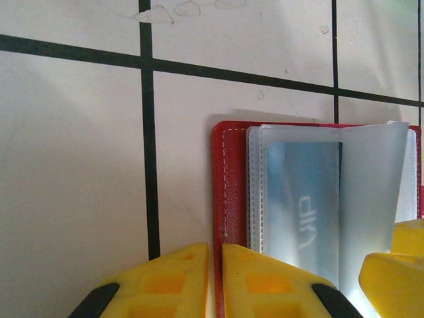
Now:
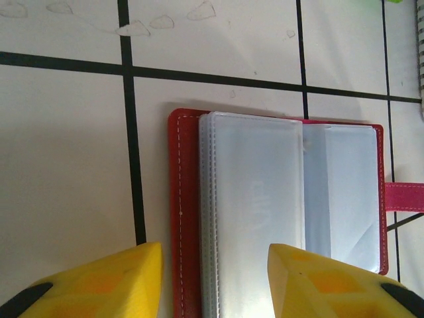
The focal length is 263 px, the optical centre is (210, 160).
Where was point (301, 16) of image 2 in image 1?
[336, 11]
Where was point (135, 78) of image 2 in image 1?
[155, 72]
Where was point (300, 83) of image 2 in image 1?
[332, 85]
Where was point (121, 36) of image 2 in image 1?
[141, 23]
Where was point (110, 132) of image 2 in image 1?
[124, 135]
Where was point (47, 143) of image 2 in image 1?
[50, 146]
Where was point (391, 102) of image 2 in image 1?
[422, 108]
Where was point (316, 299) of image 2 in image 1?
on the gripper
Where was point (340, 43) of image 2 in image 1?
[374, 42]
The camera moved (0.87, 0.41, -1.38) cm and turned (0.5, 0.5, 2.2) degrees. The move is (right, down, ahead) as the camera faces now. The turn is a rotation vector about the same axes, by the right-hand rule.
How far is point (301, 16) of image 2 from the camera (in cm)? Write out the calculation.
Match in image 1: (336, 11)
Lens distortion: small
Without the rotation = (336, 11) rotated by (-0.5, -0.5, -2.2) degrees = (327, 10)
Shift in x = 327 - 301 = 26 px
Pixels from centre = 327 - 210 = 117 px
Depth = (focal length × move right - pixels from centre × move ahead) / shift = (263 × 0.87 - 117 × (-1.38)) / 26 = (228.81 - (-161.46)) / 26 = 390.27 / 26 = 15.0 cm
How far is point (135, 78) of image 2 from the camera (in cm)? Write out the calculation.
Match in image 1: (155, 72)
Lens distortion: small
Without the rotation = (155, 72) rotated by (-0.5, -0.5, -2.2) degrees = (149, 77)
Shift in x = 149 - 135 = 14 px
Pixels from centre = 149 - 210 = -61 px
Depth = (focal length × move right - pixels from centre × move ahead) / shift = (263 × 0.87 - (-61) × (-1.38)) / 14 = (228.81 - 84.18) / 14 = 144.63 / 14 = 10.3 cm
